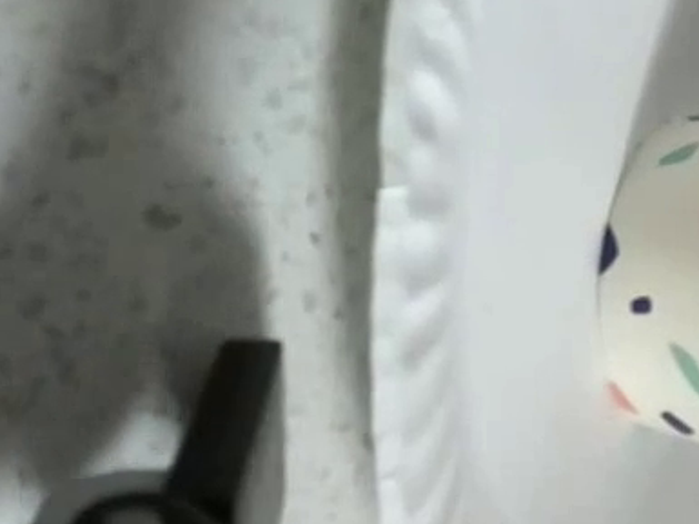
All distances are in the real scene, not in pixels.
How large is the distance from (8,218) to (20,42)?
0.67 inches

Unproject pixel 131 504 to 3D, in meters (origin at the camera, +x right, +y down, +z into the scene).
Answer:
(-0.019, 0.021, 0.115)

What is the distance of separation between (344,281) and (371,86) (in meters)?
0.026

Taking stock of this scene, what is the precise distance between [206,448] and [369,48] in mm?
65

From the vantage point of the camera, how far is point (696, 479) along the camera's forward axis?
0.280 metres

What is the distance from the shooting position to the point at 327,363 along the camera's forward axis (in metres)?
0.174

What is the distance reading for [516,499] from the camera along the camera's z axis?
0.217 meters

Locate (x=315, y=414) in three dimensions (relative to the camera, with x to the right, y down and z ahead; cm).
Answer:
(-0.4, 2.0, 17.3)

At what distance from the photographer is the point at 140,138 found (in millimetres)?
142

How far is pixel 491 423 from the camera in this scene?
0.679 feet

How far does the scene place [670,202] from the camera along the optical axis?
0.737 ft

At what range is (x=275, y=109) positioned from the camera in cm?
15.8

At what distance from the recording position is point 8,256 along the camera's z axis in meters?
0.130

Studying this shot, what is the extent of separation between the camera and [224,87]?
15.1 cm

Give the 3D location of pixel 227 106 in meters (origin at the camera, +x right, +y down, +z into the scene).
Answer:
(-0.014, -0.018, 0.152)

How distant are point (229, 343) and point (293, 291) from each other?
0.052 feet

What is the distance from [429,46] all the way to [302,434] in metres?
0.052
